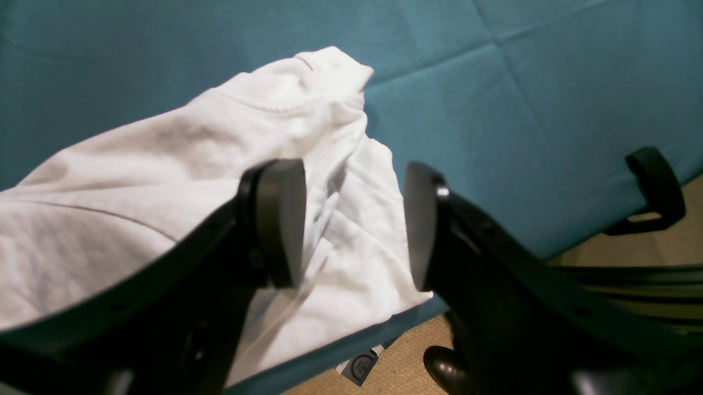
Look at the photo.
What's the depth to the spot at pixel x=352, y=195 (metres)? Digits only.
0.195
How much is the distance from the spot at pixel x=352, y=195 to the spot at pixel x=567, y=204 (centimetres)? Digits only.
16.8
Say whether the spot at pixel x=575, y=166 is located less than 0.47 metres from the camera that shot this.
Yes
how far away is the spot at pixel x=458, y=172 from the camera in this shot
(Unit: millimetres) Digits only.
223
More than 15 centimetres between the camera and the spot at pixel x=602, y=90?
Yes
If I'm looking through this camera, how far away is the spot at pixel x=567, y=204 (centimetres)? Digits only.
23.0
